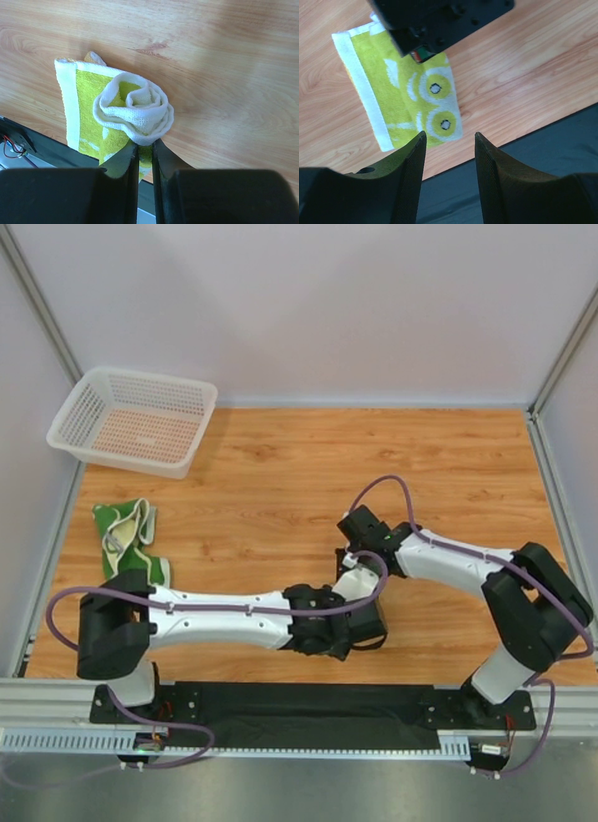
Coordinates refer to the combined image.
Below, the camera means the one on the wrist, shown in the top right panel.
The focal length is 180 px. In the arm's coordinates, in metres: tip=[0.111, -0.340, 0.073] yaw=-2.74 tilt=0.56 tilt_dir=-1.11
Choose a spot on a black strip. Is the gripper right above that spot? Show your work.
Black strip: at (542, 154)
Where the gripper would land: (452, 118)
Gap right in the picture ≈ 0.110 m
Gap up in the picture ≈ -0.050 m
Picture right, in the arm's axes = (cos(yaw), sin(yaw)) = (cos(-2.74), sin(-2.74)) = (-0.920, -0.391)
Picture up, in the arm's axes = (-sin(yaw), cos(yaw)) = (0.391, -0.920)
Move = gap right × picture right + gap up × picture up = 0.110 × (-0.920, -0.391) + (-0.050) × (0.391, -0.920) = (-0.121, 0.003) m
Goal = tip + move = (0.111, -0.340) + (-0.121, 0.003) = (-0.010, -0.337) m
Distance to move = √((-0.121)² + 0.003²) = 0.121 m
Lined up (within 0.02 m)? 0.121 ≥ 0.02, so no
